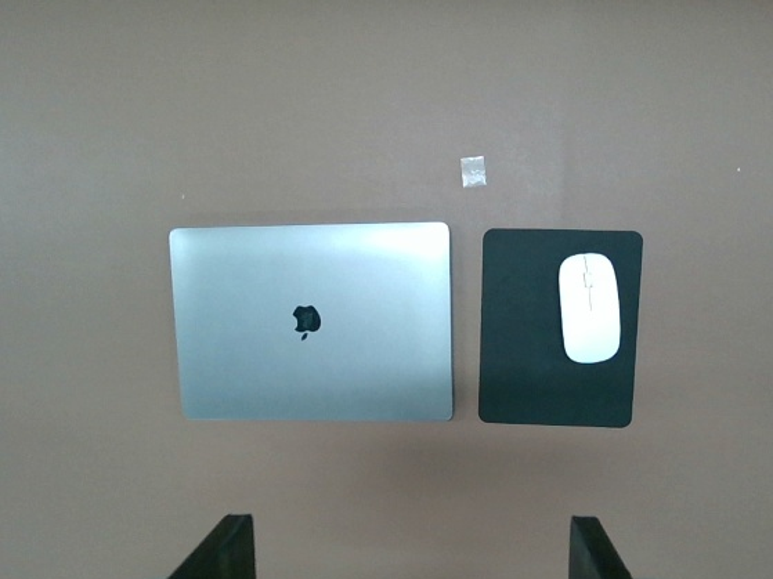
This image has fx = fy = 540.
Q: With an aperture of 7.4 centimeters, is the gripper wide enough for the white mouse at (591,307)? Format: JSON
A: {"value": true}
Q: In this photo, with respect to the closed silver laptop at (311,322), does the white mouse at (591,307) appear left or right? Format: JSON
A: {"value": "right"}
